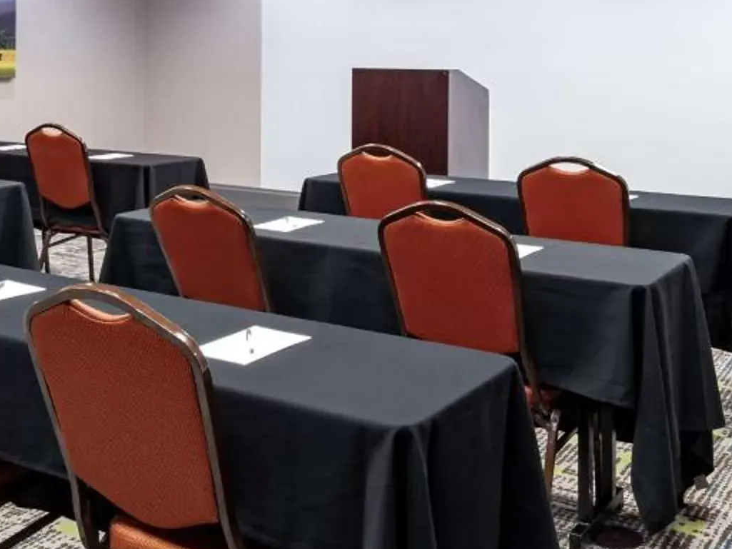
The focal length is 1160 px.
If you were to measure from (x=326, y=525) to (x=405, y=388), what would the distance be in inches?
11.5

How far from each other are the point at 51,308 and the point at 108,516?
53 centimetres

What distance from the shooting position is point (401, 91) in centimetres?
686

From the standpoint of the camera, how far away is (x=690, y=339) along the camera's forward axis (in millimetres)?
3385

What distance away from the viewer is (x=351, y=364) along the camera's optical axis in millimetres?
2256

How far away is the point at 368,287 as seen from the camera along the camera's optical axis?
3723mm

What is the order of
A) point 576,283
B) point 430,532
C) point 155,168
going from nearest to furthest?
point 430,532 < point 576,283 < point 155,168

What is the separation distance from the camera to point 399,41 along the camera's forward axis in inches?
362

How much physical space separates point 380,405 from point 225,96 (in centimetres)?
847

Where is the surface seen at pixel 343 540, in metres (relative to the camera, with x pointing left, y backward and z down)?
(0.04, -1.96, 0.44)

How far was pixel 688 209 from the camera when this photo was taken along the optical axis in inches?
180

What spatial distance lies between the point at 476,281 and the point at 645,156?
17.4ft

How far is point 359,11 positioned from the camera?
9.37 m

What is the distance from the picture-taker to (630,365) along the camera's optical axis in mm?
3121

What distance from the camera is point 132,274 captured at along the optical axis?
434cm

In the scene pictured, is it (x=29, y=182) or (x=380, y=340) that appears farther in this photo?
(x=29, y=182)

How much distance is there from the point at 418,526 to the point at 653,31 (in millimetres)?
6781

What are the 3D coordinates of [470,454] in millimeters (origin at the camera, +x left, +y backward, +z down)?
(-179, -2032, 311)

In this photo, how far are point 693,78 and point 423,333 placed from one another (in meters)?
5.18

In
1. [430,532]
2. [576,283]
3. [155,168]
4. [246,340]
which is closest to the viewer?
[430,532]

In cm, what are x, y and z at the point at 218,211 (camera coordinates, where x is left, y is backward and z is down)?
(47, -363, -20)

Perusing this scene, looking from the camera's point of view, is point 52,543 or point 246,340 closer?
point 246,340

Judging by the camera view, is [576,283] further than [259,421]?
Yes
